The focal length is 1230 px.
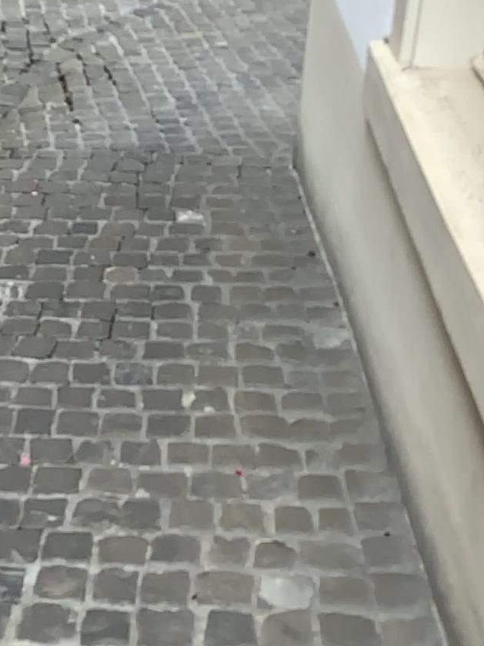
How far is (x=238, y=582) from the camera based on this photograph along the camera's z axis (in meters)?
2.34

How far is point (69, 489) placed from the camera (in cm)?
257

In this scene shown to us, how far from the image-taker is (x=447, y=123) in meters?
2.38

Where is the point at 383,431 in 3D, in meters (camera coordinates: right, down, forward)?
(0.30, 0.23, 2.74)

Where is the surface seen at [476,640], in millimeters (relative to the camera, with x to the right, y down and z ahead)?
(354, 479, 2011)

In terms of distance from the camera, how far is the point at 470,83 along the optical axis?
2.51 meters

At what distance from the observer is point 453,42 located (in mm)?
2606

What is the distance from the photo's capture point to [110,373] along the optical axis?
9.73ft

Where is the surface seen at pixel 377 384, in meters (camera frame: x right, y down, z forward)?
(0.29, 0.13, 2.76)

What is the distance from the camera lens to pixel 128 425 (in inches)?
109

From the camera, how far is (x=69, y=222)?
3694 millimetres

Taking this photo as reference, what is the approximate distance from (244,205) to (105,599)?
1.81 metres

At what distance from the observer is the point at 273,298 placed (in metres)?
3.31
